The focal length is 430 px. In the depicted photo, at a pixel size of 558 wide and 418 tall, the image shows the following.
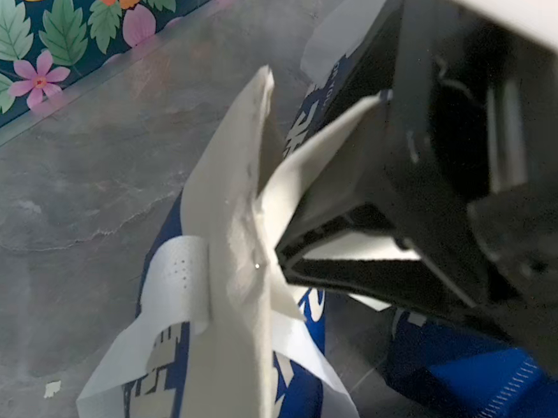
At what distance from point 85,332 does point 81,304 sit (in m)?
0.024

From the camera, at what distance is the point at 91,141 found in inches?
17.03

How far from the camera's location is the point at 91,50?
0.474 metres

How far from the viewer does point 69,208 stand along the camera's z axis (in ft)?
1.308

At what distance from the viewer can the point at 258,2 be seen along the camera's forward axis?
531 mm

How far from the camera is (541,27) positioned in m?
0.060

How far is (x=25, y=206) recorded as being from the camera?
0.399m

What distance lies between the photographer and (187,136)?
0.438m

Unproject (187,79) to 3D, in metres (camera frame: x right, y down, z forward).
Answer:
(-0.102, -0.132, 0.472)

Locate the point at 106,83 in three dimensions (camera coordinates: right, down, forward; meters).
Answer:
(-0.189, -0.127, 0.466)

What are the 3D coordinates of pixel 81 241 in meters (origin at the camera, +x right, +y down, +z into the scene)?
(-0.179, 0.028, 0.384)

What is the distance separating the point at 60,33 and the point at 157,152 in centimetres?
15.4

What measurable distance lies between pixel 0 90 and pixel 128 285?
24.0 centimetres

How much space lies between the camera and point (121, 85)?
0.465 meters

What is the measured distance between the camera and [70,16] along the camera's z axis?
437 millimetres

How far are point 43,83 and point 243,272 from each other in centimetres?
44.7
